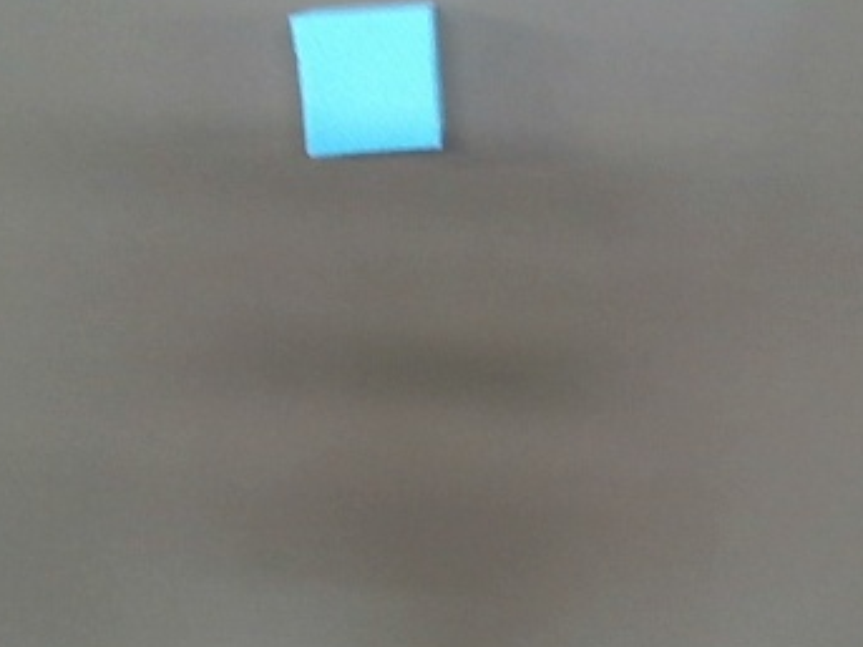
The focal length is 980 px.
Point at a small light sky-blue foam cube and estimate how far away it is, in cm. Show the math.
Location: (366, 61)
Edges: (362, 5), (372, 151)
Size in the image = √((372 − 362)² + (151 − 5)²) = 146 px
Physical size ≈ 6.3 cm
Depth = focal length × physical size / size in the image = 980 × 6.3 / 146 = 42.3 cm
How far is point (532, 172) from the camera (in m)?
0.494
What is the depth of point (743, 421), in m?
0.545
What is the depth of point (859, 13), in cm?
46.4
